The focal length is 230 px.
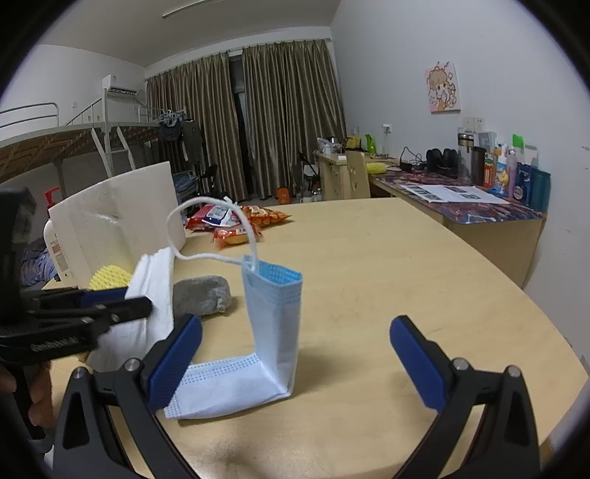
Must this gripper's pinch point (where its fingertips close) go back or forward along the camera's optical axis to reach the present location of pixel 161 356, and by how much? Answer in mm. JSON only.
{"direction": "back", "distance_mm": 58}

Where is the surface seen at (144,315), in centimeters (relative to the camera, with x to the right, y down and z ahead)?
(-11.8, 5.0, 14.3)

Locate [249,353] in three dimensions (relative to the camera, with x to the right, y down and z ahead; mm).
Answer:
(-37, 84, 170)

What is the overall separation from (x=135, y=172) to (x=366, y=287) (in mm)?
325

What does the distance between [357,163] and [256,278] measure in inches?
34.97

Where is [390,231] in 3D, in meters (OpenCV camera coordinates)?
(0.162, -0.034, 0.359)

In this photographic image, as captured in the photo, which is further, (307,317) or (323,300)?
(323,300)

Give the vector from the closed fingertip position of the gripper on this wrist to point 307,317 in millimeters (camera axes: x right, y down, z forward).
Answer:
(10, 26, 75)

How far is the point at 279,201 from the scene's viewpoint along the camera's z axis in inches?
130.64

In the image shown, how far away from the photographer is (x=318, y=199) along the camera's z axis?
2.783 m

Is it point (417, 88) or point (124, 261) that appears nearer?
point (124, 261)

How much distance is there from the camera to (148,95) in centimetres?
268.9

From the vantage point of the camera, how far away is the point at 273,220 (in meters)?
0.425

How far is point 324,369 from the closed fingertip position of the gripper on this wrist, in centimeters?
6.0

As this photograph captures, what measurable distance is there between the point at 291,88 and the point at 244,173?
1.640m

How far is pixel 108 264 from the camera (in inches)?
9.01

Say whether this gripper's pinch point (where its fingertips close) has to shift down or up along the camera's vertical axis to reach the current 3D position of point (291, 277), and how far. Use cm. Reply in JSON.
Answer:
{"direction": "up", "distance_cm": 2.4}

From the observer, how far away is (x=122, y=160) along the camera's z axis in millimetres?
2453

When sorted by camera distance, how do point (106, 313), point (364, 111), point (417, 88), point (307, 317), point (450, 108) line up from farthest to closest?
point (364, 111), point (417, 88), point (450, 108), point (307, 317), point (106, 313)

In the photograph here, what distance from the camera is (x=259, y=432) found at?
0.108 metres

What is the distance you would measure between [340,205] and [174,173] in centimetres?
385.9

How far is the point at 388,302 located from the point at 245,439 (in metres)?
0.176

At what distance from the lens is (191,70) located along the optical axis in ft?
8.524

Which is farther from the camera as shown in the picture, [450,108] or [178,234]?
[450,108]

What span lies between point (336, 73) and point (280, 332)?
4020 mm

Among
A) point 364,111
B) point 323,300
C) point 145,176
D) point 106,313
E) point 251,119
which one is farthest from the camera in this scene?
point 251,119

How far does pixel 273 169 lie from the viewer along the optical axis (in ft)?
11.324
